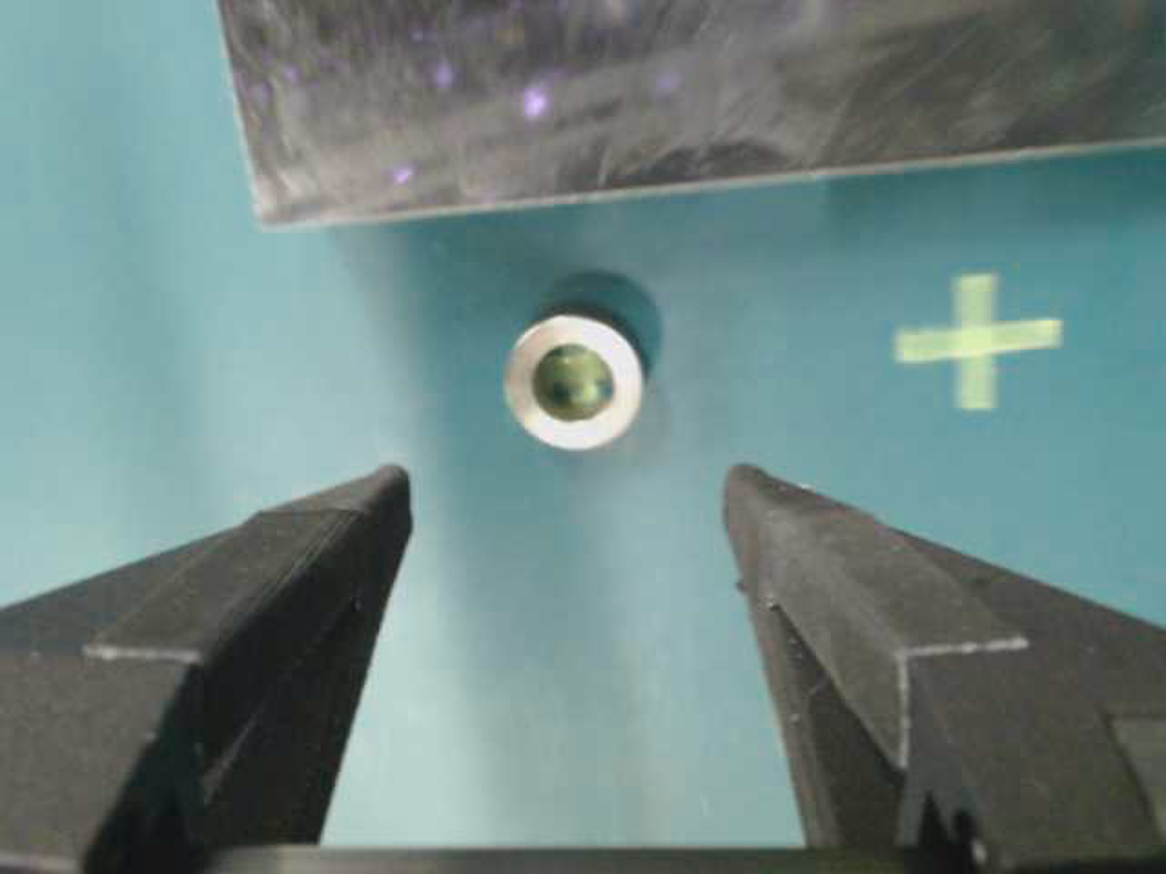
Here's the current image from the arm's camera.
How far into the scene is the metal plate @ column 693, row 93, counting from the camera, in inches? 7.0 inches
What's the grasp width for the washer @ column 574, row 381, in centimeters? 2.4 centimeters
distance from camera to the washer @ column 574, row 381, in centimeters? 22.0 centimeters
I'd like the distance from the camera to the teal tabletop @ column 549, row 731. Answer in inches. 9.8 inches
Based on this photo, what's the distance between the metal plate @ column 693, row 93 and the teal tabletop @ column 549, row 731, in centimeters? 13.5 centimeters
